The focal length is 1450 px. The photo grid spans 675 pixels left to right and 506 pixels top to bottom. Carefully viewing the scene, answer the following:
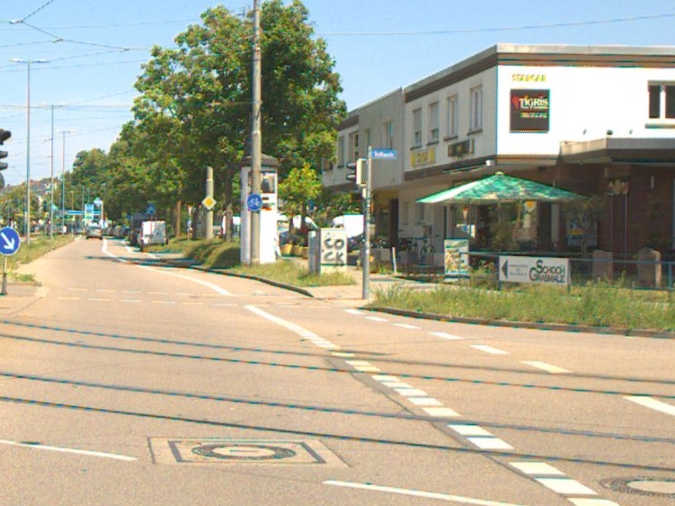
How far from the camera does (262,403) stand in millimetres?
12554

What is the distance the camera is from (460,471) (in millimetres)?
9134

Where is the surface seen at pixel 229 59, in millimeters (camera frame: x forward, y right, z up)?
(60749, -4496, 7735)

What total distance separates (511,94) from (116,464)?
1525 inches

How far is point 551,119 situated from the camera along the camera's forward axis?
46685mm

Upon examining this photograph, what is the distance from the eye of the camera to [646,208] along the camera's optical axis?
145ft

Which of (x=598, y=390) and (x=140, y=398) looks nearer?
(x=140, y=398)

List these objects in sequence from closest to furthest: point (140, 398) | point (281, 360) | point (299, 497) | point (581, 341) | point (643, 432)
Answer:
point (299, 497) < point (643, 432) < point (140, 398) < point (281, 360) < point (581, 341)

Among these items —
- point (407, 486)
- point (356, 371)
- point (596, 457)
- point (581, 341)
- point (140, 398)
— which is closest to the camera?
point (407, 486)

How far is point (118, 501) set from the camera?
7668 mm

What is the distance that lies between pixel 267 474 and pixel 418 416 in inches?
143

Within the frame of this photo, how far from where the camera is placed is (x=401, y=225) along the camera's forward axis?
69.9m

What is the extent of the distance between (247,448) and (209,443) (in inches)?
12.9

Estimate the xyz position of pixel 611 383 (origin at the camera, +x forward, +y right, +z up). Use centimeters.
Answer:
(1535, 277, -127)

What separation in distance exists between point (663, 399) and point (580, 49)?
3399 centimetres

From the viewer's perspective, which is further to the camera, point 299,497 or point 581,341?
point 581,341

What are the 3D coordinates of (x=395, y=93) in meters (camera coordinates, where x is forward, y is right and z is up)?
(61.34, 2.38, 6.33)

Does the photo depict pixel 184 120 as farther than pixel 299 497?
Yes

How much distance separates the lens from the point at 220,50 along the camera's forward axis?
197 ft

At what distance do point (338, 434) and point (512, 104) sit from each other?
36.6 meters

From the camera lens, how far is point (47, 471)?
850 cm

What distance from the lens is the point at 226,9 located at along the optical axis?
223 ft

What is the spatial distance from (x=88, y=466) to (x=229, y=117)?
52717 millimetres
